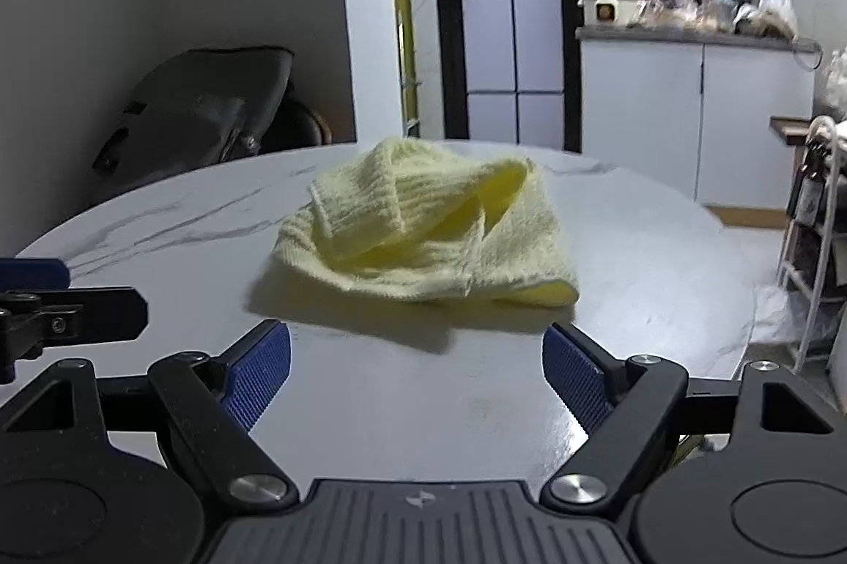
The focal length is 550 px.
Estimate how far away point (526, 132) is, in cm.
273.2
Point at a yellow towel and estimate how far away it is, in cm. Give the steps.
Location: (417, 219)
Edges: (293, 214), (559, 226)
Apparent size = √((559 − 293)² + (226 − 214)²) = 266 px
True size ≈ 16.3 cm
Depth = focal length × true size ÷ apparent size = 550 × 16.3 ÷ 266 = 33.7 cm
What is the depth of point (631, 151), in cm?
205.7
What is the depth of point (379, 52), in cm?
114.3
